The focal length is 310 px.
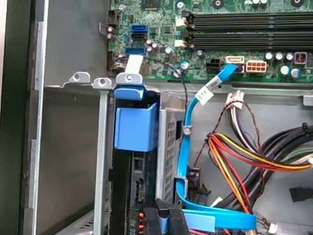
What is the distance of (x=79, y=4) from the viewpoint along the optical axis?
27.9 centimetres

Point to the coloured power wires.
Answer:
[247, 155]

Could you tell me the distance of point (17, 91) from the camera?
19.0 centimetres

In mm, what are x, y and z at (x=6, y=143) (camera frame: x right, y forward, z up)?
(-95, 192, -16)

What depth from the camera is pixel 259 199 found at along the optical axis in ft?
1.048

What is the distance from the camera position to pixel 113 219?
7.72 inches

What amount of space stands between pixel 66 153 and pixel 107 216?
0.092 meters

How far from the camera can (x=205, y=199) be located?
32.3 centimetres

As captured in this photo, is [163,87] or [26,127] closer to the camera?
[26,127]

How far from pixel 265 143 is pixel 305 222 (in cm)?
10.0

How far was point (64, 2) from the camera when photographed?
0.841 feet

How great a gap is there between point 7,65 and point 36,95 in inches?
1.05

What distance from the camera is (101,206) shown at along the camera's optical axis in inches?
7.82

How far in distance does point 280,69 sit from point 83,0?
7.84 inches

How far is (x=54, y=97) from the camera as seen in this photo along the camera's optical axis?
0.802ft

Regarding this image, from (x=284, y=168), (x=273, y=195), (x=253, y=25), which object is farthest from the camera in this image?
(x=273, y=195)

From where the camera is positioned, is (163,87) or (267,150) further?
(163,87)

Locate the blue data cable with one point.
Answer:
[187,147]

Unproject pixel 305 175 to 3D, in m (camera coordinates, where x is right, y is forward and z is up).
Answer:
(0.146, 0.307, -0.057)
